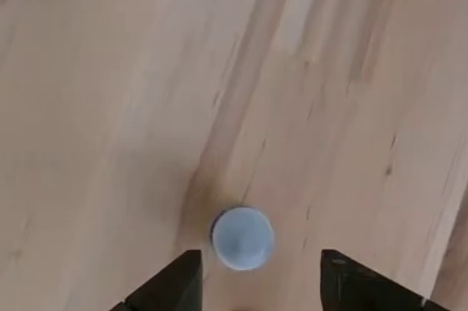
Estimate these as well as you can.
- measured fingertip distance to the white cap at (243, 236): 0.020 m.
